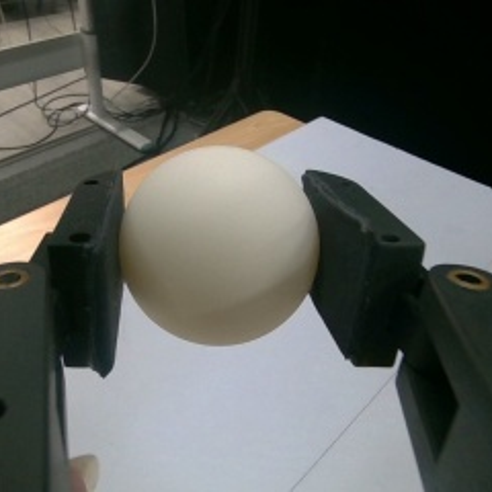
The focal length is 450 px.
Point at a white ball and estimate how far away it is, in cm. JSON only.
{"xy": [218, 228], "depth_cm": 9.7}
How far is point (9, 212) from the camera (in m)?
1.637
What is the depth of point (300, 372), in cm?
34.4
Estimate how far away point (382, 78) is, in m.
1.299
